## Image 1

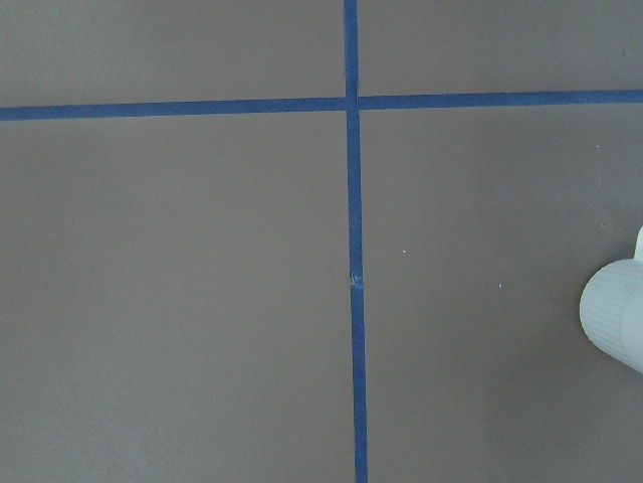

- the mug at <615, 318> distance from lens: 31.6 centimeters
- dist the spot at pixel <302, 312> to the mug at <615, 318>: 21.8 centimeters
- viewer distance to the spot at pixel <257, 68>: 34.7 centimeters
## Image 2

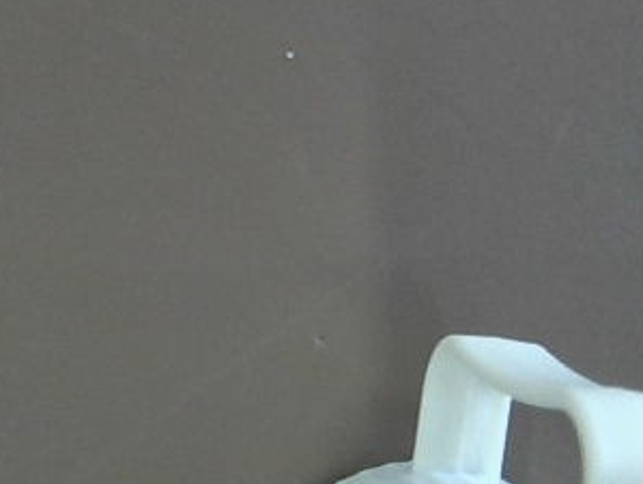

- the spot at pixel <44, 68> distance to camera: 19.8 centimeters
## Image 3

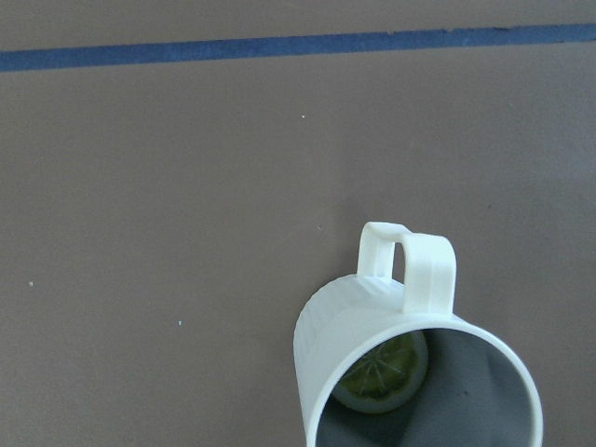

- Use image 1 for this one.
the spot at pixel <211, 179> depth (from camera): 35.2 centimeters
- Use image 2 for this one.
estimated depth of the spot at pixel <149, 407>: 20.7 centimeters
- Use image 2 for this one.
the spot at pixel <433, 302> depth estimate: 21.8 centimeters
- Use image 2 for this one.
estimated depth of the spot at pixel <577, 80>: 22.2 centimeters
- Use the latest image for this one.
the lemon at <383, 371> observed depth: 22.4 centimeters
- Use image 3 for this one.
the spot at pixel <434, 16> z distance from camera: 22.9 centimeters
